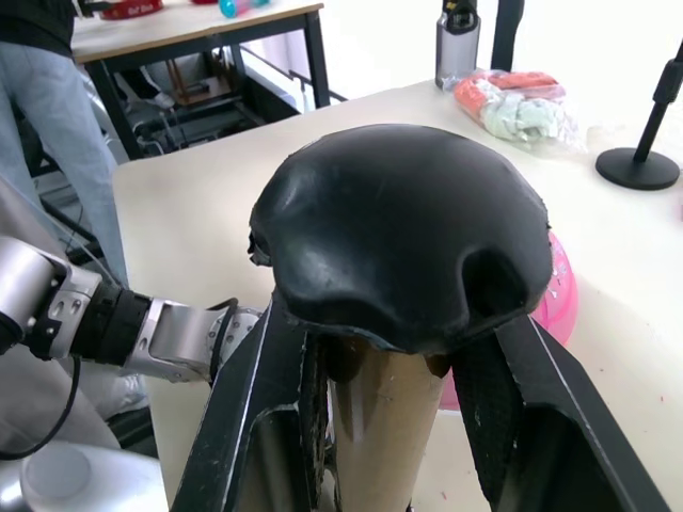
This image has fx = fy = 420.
Prompt: Tell me the distance between the camera and pixel 248,379.
Response: 6.3 cm

Prompt: Of the black knob at 400,229 and pixel 653,328, which one is farther from the camera?
Response: pixel 653,328

Prompt: How far is pixel 141,274 from the black knob at 400,229?
Response: 52.9 cm

Prompt: i need the depth for pixel 228,337
Response: 32.2 cm

Prompt: What's the depth of pixel 642,174 in this frame?
Response: 55.6 cm

Prompt: How far does the camera sit from pixel 141,274?
Response: 51.9 cm

Prompt: Measure pixel 245,303 to pixel 248,379, straight line.
Response: 41.2 cm

Prompt: Which is farther out, pixel 245,303 or pixel 519,117?
Response: pixel 519,117

